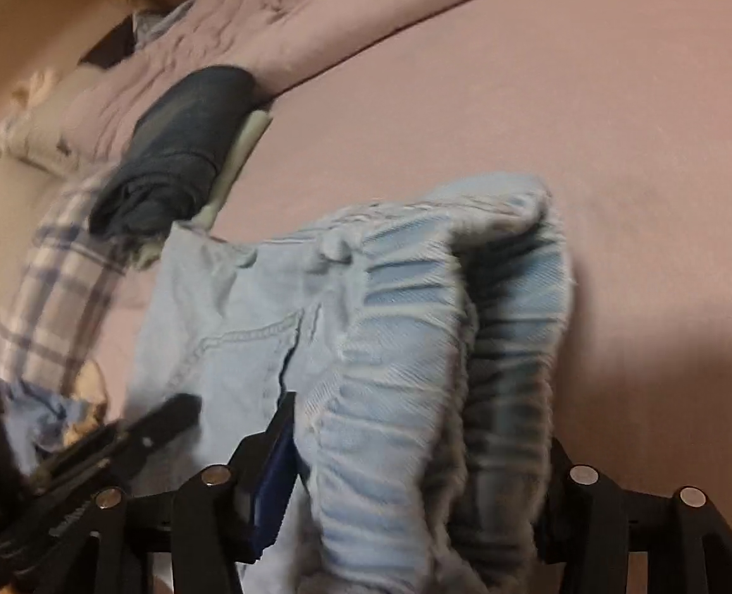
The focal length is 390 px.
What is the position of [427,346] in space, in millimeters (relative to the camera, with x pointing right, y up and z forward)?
(13, -10, 79)

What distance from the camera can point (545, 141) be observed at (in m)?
0.134

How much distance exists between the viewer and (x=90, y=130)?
1.719ft

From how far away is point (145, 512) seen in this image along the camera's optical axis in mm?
66

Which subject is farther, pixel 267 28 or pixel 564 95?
pixel 267 28

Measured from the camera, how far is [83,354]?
425 mm

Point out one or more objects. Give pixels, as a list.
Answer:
- bunched waistband (405, 323)

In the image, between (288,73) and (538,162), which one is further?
(288,73)

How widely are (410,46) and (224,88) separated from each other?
206 mm

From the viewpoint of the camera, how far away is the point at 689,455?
65mm

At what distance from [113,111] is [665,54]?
0.762 metres

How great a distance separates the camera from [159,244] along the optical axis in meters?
0.385

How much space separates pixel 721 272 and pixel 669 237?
0.020m

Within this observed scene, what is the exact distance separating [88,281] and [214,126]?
0.293 meters

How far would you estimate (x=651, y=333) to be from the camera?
81 millimetres

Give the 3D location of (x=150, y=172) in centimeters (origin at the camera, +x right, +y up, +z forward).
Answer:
(-20.2, 11.3, 30.6)

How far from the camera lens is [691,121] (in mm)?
93

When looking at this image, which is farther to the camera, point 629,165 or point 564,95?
point 564,95
